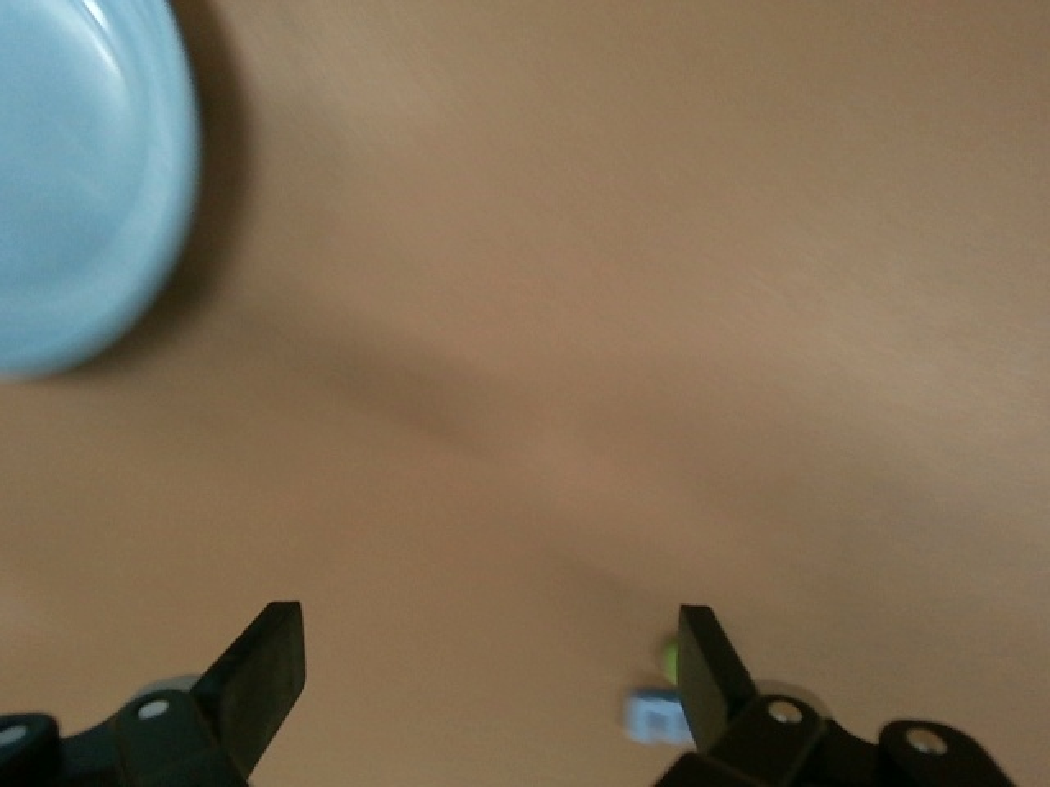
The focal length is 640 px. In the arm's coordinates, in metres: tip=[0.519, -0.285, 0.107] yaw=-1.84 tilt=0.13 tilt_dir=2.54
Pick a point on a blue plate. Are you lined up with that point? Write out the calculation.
Blue plate: pixel (100, 143)
Where the gripper would land: (517, 490)
Error right in the image: about -0.157 m
Error up in the image: about 0.144 m
Image right, in the arm's axes = (cos(yaw), sin(yaw)) = (cos(-1.84), sin(-1.84)) = (-0.266, -0.964)
Image up, in the arm's axes = (-sin(yaw), cos(yaw)) = (0.964, -0.266)
Move = error right * image right + error up * image up = -0.157 * (-0.266, -0.964) + 0.144 * (0.964, -0.266) = (0.181, 0.113) m
Goal = tip + move = (0.519, -0.285) + (0.181, 0.113) = (0.700, -0.172) m
Distance to move = sqrt(0.181^2 + 0.113^2) = 0.213 m
Lined up (within 0.02 m)? 0.213 >= 0.02, so no
